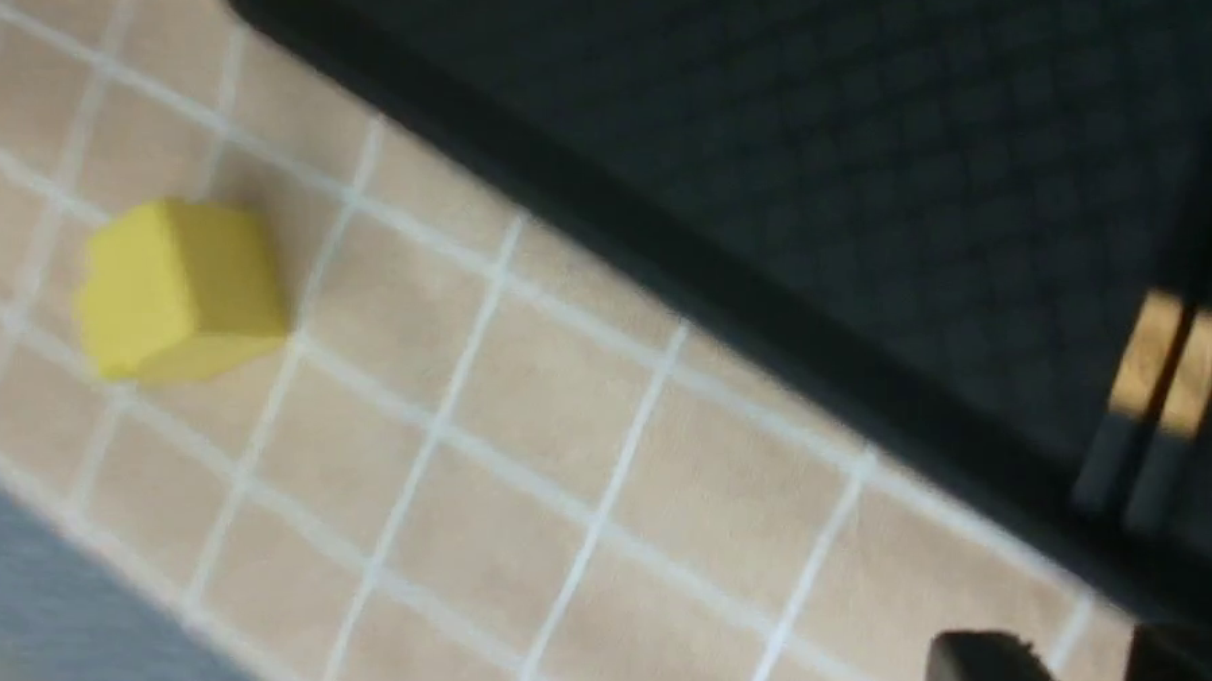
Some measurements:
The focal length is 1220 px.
[INFO] the yellow cube span across (centimetres): 5
